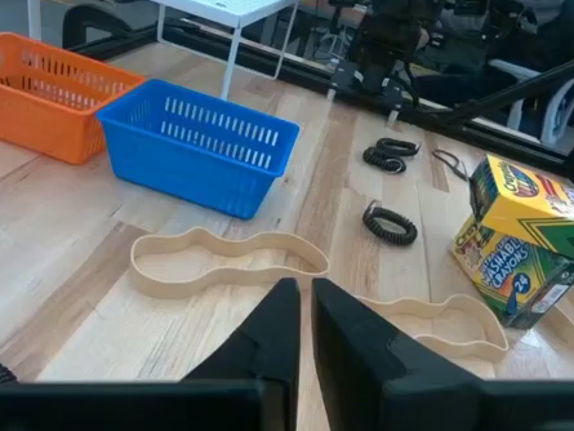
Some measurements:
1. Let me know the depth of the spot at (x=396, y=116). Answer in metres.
0.686
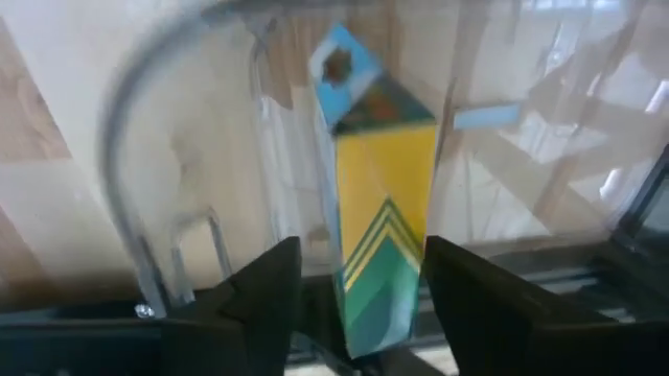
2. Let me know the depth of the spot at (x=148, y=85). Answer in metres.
0.145
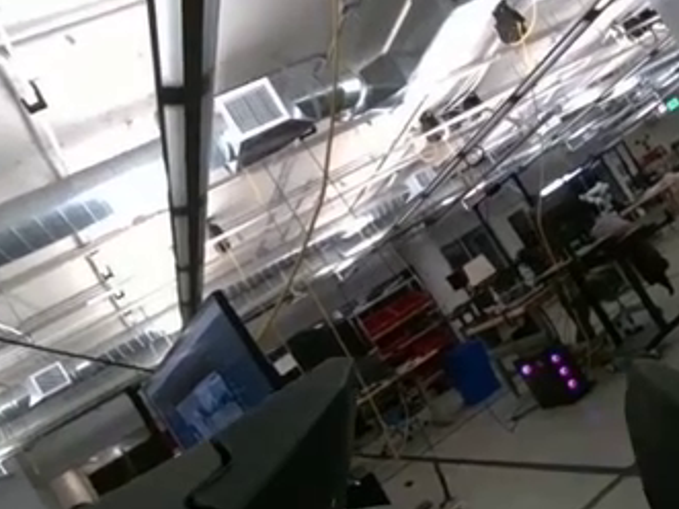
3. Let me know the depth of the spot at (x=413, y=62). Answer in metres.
4.443
